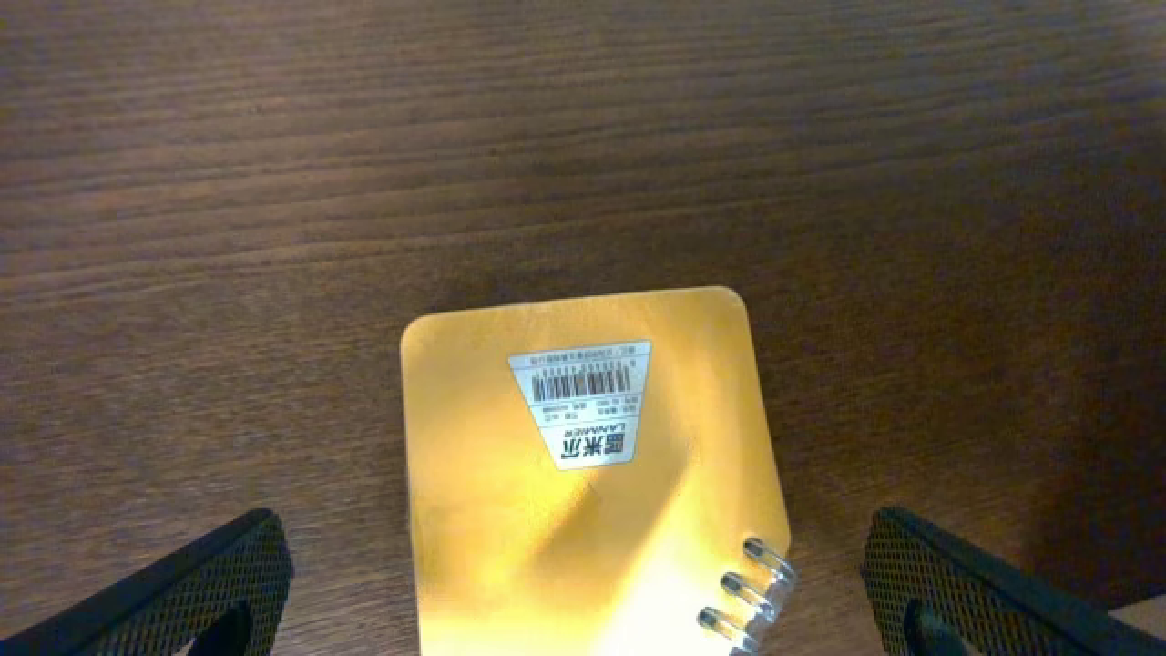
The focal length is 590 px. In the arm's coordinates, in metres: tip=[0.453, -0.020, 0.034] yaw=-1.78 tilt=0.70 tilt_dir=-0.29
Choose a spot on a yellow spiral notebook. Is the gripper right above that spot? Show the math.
Yellow spiral notebook: pixel (583, 476)
Spot straight below the gripper: (569, 524)
Error right in the picture: about 0.002 m
Error up in the picture: about 0.010 m
Picture right, in the arm's axes = (cos(yaw), sin(yaw)) = (cos(-1.78), sin(-1.78)) = (-0.208, -0.978)
Picture up, in the arm's axes = (-sin(yaw), cos(yaw)) = (0.978, -0.208)
Move = error right * picture right + error up * picture up = 0.002 * (-0.208, -0.978) + 0.010 * (0.978, -0.208) = (0.009, -0.004) m
Goal = tip + move = (0.453, -0.020) + (0.009, -0.004) = (0.462, -0.024) m
Distance to move = sqrt(0.009^2 + (-0.004)^2) = 0.010 m
Lined up (within 0.02 m)? 0.010 < 0.02, so yes
